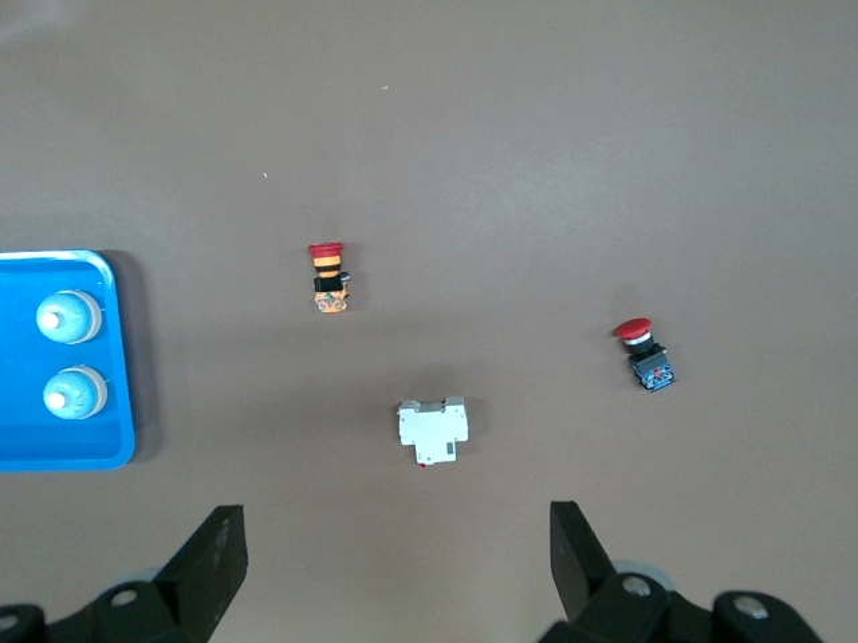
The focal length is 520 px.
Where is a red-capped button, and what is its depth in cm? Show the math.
Location: (633, 328)
Edges: (619, 336), (651, 320)
Span in the image = sqrt((651 - 619)**2 + (336 - 320)**2) = 36 px
Actual span ~ 3.8 cm
Distance from the camera = focal length * actual span / span in the image = 520 * 3.8 / 36 = 54.9 cm
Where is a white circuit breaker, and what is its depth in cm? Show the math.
Location: (433, 427)
Edges: (400, 434), (466, 428)
Span in the image = sqrt((466 - 400)**2 + (434 - 428)**2) = 66 px
Actual span ~ 7.6 cm
Distance from the camera = focal length * actual span / span in the image = 520 * 7.6 / 66 = 59.9 cm
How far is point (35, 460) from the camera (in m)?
0.63
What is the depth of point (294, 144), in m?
0.58
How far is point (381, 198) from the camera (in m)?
0.59
